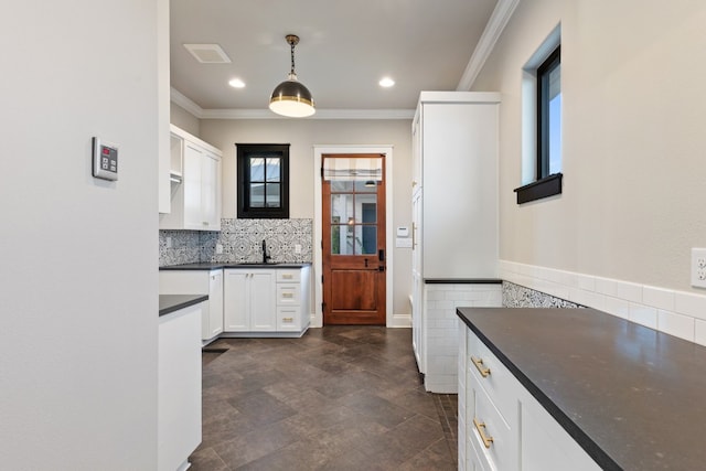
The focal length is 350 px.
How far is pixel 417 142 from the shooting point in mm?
3014

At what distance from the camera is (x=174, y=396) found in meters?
1.58

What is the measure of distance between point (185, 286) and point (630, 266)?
12.1 ft

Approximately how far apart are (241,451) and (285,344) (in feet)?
6.29

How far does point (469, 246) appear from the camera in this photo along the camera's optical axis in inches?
106

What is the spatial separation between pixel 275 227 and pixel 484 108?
9.64ft

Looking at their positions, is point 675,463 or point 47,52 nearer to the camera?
point 675,463

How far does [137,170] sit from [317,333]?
3345 millimetres

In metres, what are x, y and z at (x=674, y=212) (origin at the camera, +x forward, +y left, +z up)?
(1.06, -0.99, 0.07)

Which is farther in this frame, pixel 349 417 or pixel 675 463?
pixel 349 417

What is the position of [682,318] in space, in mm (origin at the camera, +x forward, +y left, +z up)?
(1024, -974, -245)

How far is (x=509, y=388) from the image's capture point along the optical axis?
35.3 inches

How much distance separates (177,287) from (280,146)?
2.18 m

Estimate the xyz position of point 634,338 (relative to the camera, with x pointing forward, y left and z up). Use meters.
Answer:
(1.05, -0.85, -0.31)

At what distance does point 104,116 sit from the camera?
3.57ft

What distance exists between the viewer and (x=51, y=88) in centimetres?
90

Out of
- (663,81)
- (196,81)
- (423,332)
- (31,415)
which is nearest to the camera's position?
(31,415)

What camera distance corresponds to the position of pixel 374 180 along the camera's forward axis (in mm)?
4582

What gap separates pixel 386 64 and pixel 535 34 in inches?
61.9

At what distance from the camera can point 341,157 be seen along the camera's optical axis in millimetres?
4590

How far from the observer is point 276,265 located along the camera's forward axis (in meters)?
4.07

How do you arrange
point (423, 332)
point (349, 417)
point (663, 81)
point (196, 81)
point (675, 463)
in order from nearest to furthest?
point (675, 463), point (663, 81), point (349, 417), point (423, 332), point (196, 81)

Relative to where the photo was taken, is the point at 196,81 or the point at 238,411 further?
the point at 196,81
